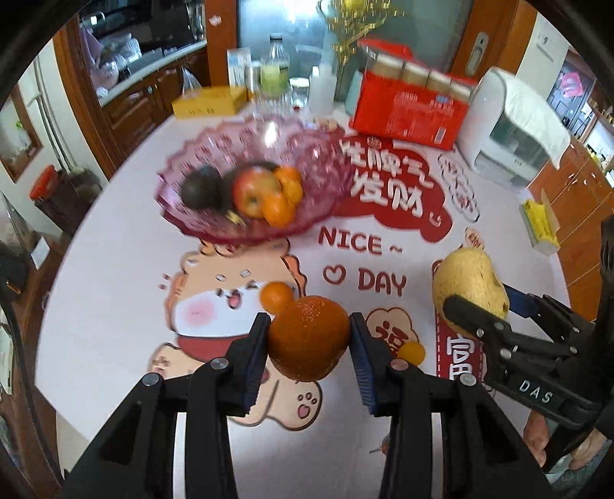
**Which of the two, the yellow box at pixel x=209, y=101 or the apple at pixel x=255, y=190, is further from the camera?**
the yellow box

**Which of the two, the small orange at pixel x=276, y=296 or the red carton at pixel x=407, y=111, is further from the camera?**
the red carton

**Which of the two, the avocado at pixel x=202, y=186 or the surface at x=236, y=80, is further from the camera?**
the surface at x=236, y=80

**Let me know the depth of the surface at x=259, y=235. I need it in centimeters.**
23.9 centimeters

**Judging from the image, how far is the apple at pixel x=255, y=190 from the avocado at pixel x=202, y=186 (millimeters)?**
69 millimeters

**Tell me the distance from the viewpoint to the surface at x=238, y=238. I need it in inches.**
9.3 inches

